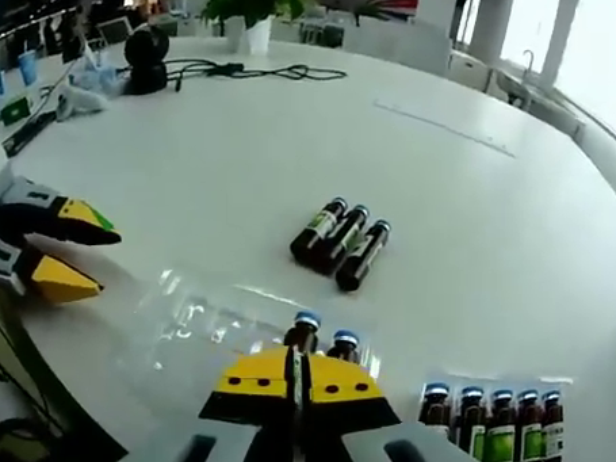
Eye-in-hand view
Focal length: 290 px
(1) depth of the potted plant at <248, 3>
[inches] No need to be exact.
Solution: 24 in
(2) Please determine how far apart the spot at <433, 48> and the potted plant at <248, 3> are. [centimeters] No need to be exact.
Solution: 99 cm
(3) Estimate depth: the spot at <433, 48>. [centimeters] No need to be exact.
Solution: 111 cm
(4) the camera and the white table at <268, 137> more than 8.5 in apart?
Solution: Yes
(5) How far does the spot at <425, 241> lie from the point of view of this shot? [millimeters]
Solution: 239 mm
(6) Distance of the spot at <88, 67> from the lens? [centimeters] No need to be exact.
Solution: 44 cm
